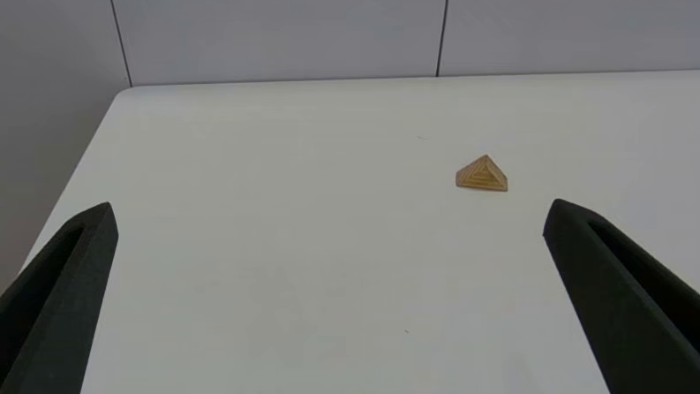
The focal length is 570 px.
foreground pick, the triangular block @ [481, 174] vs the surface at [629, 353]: The surface at [629, 353].
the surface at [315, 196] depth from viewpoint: 21.2 inches.
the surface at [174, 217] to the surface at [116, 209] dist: 2.3 inches.
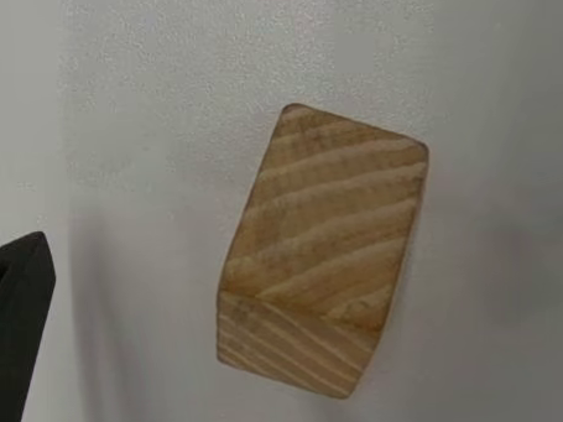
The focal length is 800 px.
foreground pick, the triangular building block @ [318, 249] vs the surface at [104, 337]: The triangular building block @ [318, 249].
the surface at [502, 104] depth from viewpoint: 5.0 inches.
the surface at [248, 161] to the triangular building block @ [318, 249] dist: 0.9 inches.
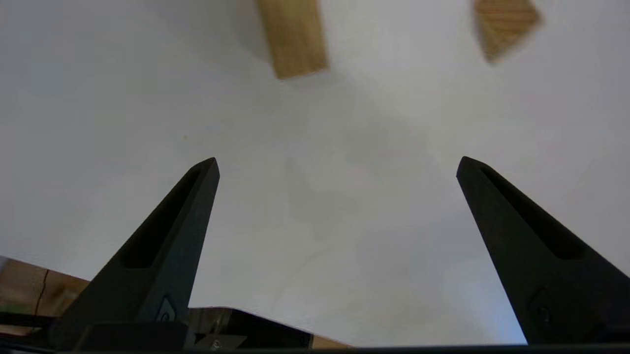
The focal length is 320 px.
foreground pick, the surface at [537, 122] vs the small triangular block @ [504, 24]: The small triangular block @ [504, 24].
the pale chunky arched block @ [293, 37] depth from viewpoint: 6.3 inches.
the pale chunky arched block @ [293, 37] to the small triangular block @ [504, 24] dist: 5.2 inches.
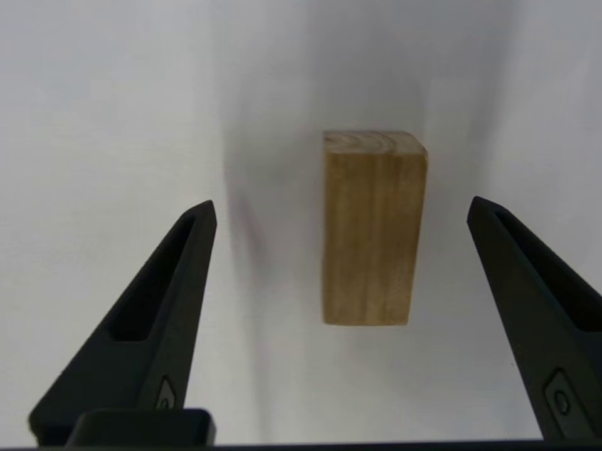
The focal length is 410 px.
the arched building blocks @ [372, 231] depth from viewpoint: 4.8 inches.
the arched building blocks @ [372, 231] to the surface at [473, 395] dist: 4.6 inches.
